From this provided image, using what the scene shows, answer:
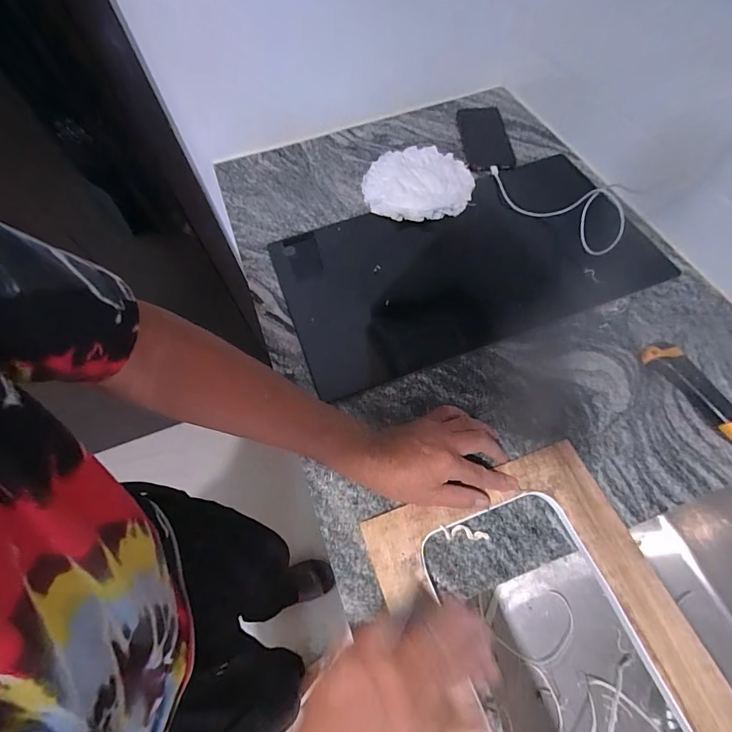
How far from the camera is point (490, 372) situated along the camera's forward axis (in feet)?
1.613

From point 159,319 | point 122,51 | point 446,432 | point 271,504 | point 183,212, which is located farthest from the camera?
point 271,504

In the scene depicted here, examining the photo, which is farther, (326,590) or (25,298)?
(326,590)

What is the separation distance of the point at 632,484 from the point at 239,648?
1.719 feet

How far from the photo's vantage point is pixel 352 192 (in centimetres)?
65.3

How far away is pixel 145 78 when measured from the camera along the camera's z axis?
576 millimetres

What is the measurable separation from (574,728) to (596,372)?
43.9cm

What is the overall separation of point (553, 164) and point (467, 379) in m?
0.427

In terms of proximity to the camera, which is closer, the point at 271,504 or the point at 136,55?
the point at 136,55

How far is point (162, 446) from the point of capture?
54.12 inches

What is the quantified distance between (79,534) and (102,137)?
575mm

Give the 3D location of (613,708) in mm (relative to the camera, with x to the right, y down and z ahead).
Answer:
(310, 428, 498)

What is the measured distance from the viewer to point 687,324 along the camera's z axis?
505mm

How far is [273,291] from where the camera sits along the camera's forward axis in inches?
22.27

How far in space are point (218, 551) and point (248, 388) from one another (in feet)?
1.216

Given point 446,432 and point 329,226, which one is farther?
point 329,226

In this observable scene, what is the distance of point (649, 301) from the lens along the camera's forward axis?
52.1 cm

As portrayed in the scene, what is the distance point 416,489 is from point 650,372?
322mm

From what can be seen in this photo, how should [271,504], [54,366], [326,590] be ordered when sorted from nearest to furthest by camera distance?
[54,366], [326,590], [271,504]

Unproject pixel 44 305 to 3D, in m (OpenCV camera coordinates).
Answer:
(-0.183, -0.034, 0.227)

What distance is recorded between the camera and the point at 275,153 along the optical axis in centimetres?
70.1

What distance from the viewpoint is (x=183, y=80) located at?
31.73 inches

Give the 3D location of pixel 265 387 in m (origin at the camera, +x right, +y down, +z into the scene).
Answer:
(-0.089, 0.019, 0.353)
